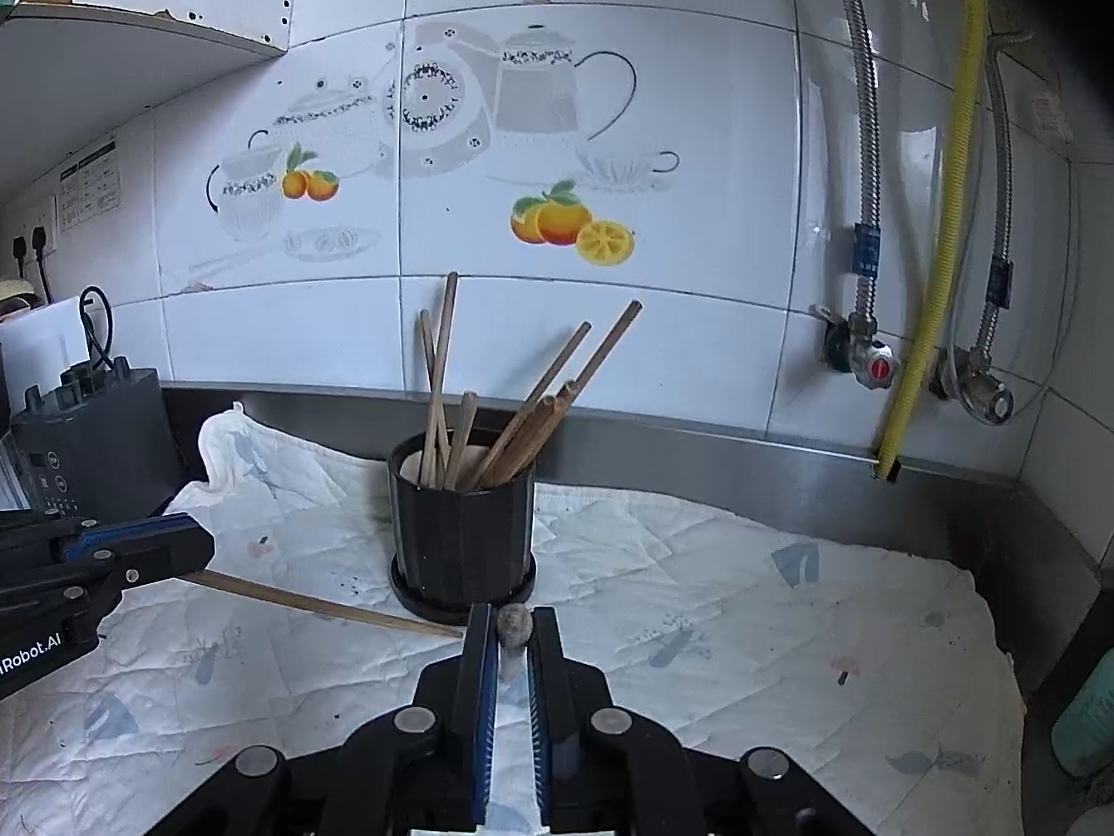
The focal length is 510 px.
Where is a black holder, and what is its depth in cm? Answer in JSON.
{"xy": [460, 546], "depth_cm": 33.5}
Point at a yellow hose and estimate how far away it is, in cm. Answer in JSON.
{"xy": [931, 313], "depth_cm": 29.5}
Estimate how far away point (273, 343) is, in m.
0.479
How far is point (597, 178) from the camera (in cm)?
34.6
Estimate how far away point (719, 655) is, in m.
0.330
